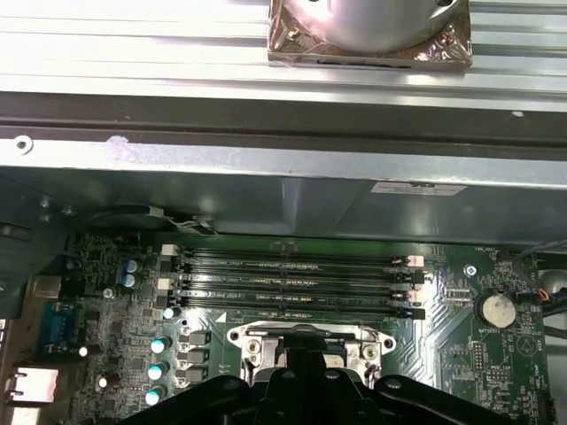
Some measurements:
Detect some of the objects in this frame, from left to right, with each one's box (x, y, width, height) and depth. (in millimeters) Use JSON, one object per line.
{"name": "green motherboard", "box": [55, 233, 495, 191], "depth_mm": 221}
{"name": "cylindrical capacitor", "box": [78, 344, 24, 14], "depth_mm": 207}
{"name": "black cable", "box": [83, 205, 68, 17], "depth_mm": 178}
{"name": "cylindrical capacitor", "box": [97, 372, 23, 17], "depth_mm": 208}
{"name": "cylindrical capacitor", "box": [121, 274, 15, 14], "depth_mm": 218}
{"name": "cylindrical capacitor", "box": [124, 259, 17, 15], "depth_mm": 220}
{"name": "cylindrical capacitor", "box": [145, 385, 22, 21], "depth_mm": 210}
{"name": "cylindrical capacitor", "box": [148, 362, 22, 19], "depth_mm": 208}
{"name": "cylindrical capacitor", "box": [151, 336, 21, 18], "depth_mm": 210}
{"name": "cylindrical capacitor", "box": [163, 306, 19, 14], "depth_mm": 214}
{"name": "silver metal cylinder", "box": [287, 0, 175, 52], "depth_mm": 254}
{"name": "black cable", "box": [512, 240, 55, 51], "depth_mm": 224}
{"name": "black cable", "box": [542, 299, 25, 19], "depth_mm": 227}
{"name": "black cable", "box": [544, 326, 23, 13], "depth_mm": 228}

